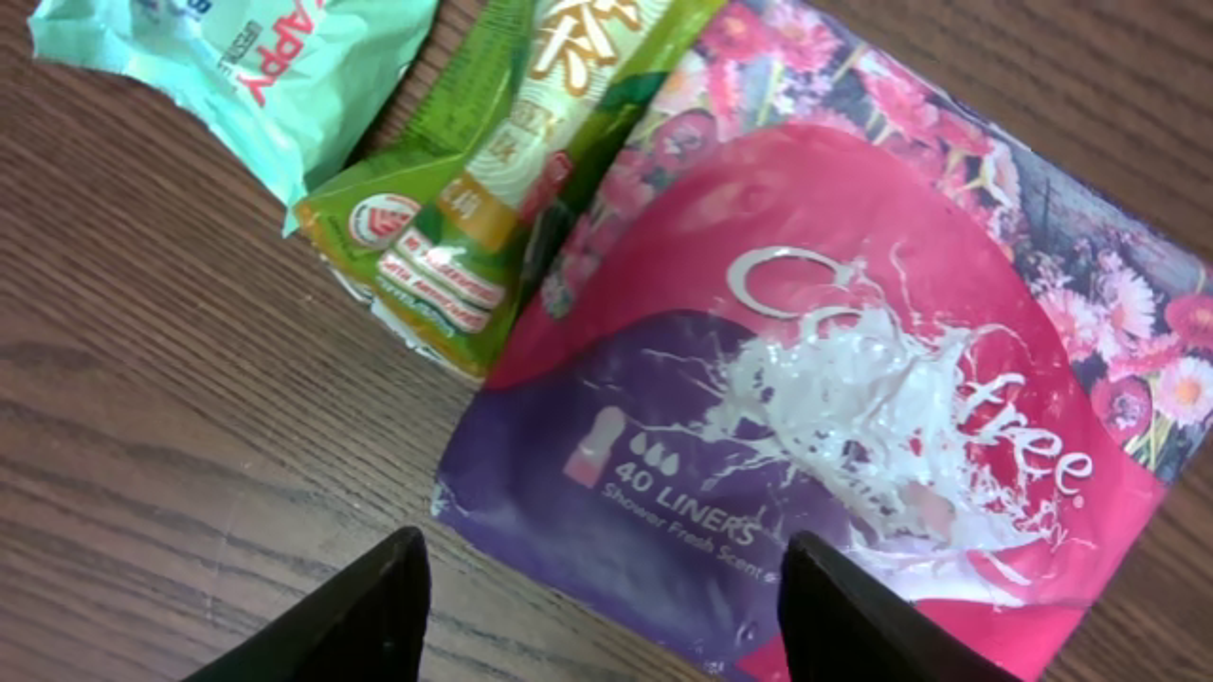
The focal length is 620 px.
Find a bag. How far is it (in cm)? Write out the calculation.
Position in the image: (861, 341)
Opposite edges: (574, 231), (1110, 575)
Apparent size = √((1110 - 574)² + (575 - 231)²) = 637 px
Actual size ≈ 11.6 cm
Depth = focal length · actual size / apparent size = 620 · 11.6 / 637 = 11.3 cm
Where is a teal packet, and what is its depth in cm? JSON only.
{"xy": [279, 67], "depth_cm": 13.0}
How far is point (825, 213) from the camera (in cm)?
10.9
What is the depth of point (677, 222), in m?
0.11
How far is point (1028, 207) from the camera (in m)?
0.11
